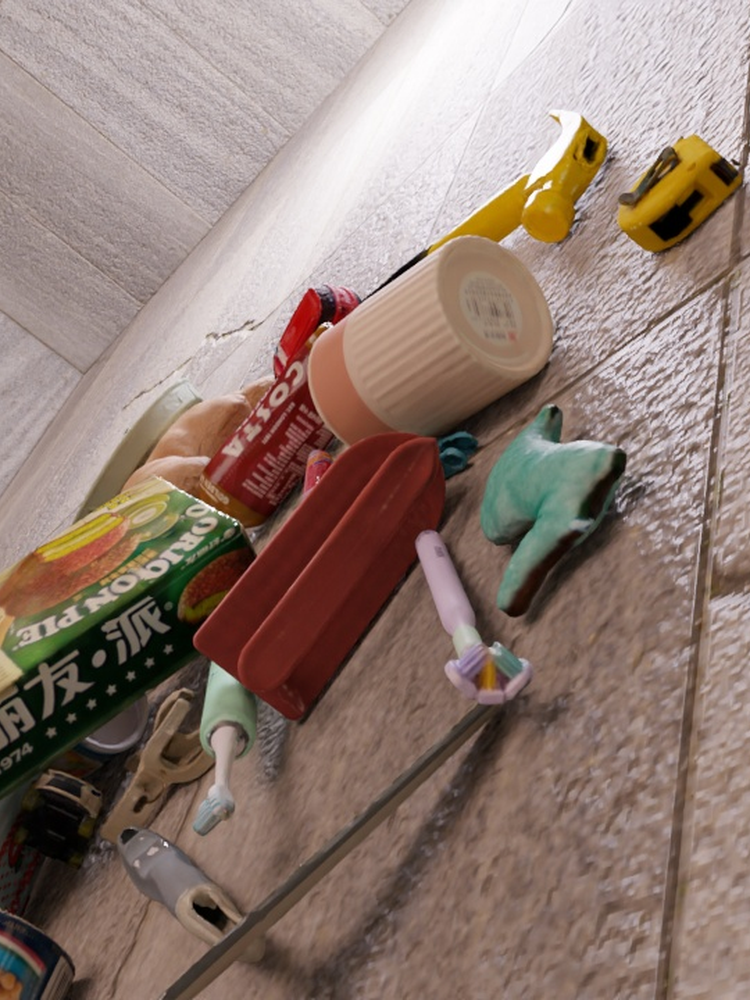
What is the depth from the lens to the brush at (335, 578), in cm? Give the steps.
Opposite edges: (436, 439), (243, 686)
Actual span parallel to the image plane ≈ 14.8 cm
Span in the image = √((436 − 243)² + (686 − 439)²) = 313 px
Focal length ≈ 1270 px
Depth = focal length × actual span / span in the image = 1270 × 14.8 / 313 = 60.1 cm
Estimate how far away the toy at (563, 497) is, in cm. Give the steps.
Opposite edges: (618, 446), (497, 606)
Actual span parallel to the image plane ≈ 7.8 cm
Span in the image = √((618 − 497)² + (606 − 446)²) = 201 px
Depth = focal length × actual span / span in the image = 1270 × 7.8 / 201 = 49.3 cm
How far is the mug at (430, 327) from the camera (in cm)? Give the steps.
Opposite edges: (325, 426), (536, 279)
Actual span parallel to the image plane ≈ 13.5 cm
Span in the image = √((536 − 325)² + (426 − 279)²) = 257 px
Depth = focal length × actual span / span in the image = 1270 × 13.5 / 257 = 66.7 cm
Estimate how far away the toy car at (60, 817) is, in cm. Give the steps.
Opposite edges: (73, 775), (46, 856)
Actual span parallel to the image plane ≈ 4.8 cm
Span in the image = √((73 − 46)² + (856 − 775)²) = 85 px
Depth = focal length × actual span / span in the image = 1270 × 4.8 / 85 = 71.7 cm
